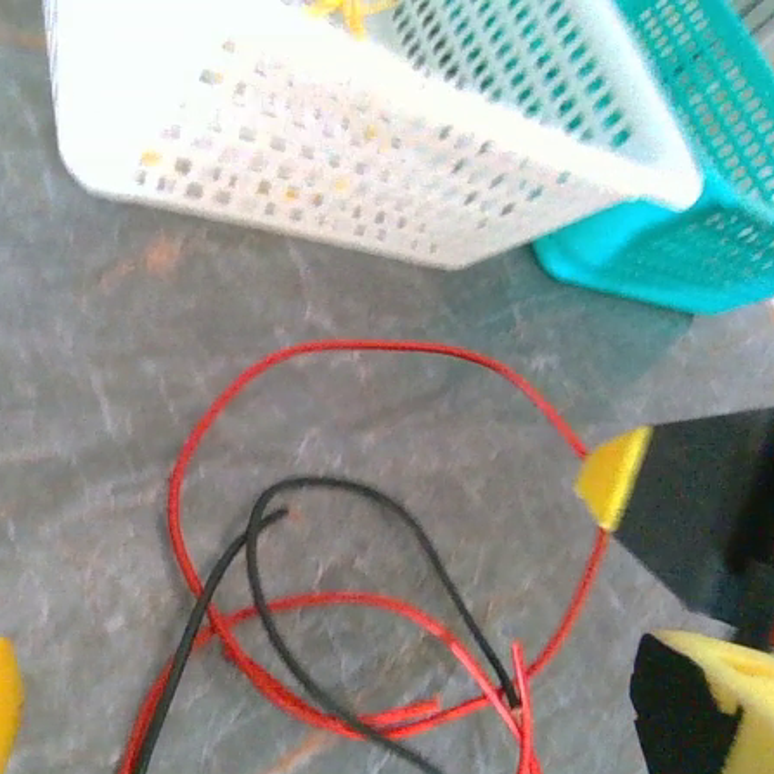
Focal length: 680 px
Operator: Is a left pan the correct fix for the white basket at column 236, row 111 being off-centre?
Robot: Yes
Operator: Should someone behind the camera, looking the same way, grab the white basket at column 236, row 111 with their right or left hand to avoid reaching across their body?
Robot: Left
